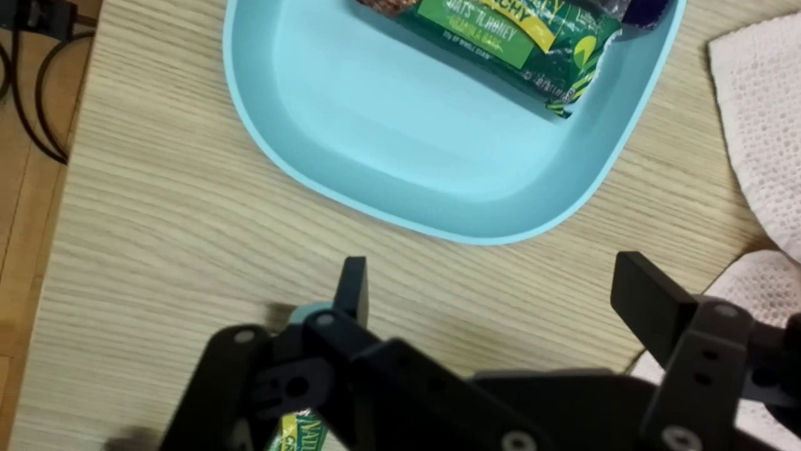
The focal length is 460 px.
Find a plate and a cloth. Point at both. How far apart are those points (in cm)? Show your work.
Plate: pixel (425, 131), depth ≈ 23.5 cm
Cloth: pixel (760, 119), depth ≈ 25.0 cm
Difference across the image ≈ 18.4 cm
Depth difference = 25.0 - 23.5 = 1.5 cm
Total distance = sqrt(difference across the image^2 + depth difference^2) = sqrt(18.4^2 + 1.5^2) = 18.5 cm
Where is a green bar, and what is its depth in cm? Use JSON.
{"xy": [485, 34], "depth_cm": 19.8}
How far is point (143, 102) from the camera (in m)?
0.218
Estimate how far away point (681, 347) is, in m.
0.092
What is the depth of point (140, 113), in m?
0.219
